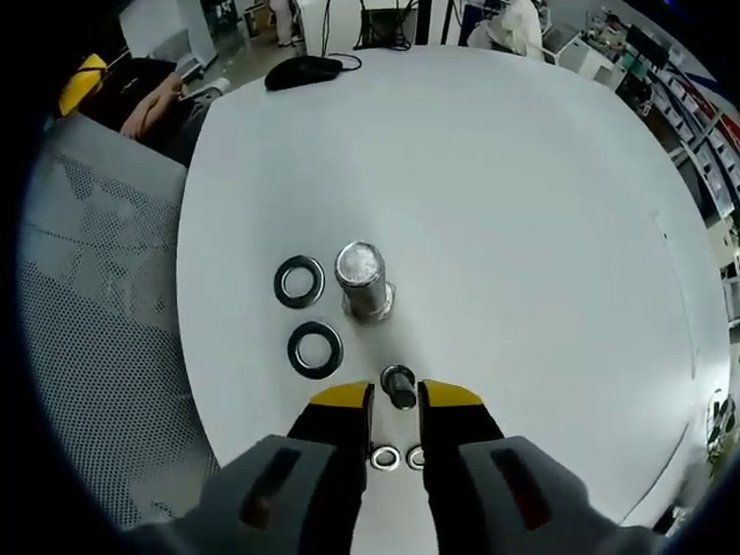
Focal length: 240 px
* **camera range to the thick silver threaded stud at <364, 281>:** 3.4 in
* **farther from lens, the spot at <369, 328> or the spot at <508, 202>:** the spot at <508, 202>
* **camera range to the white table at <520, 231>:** 6.7 in
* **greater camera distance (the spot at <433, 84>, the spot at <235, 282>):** the spot at <433, 84>
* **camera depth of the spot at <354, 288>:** 3.5 in
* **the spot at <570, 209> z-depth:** 7.0 in
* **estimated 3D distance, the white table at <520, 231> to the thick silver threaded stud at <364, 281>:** 5.7 in
